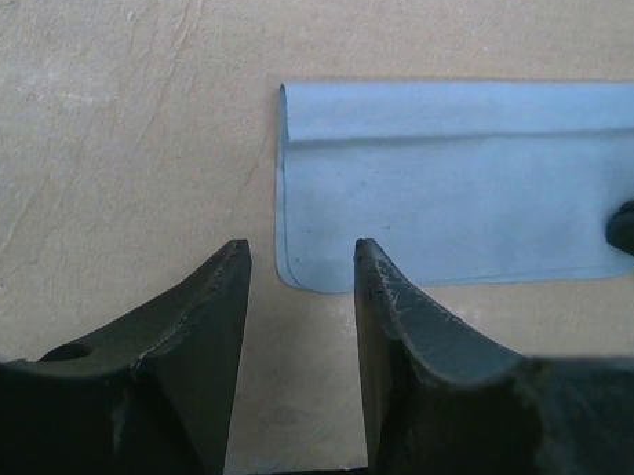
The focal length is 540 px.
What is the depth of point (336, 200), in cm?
16.7
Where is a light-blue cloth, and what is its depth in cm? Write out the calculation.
Pixel: (478, 181)
Endpoints: (473, 81), (474, 281)
Apparent span = √((474 - 473)² + (281 - 81)²) = 200 px
True span ≈ 6.6 cm
Depth = focal length · true span / apparent span = 540 · 6.6 / 200 = 17.8 cm
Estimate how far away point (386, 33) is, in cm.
16.9
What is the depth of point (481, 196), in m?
0.179
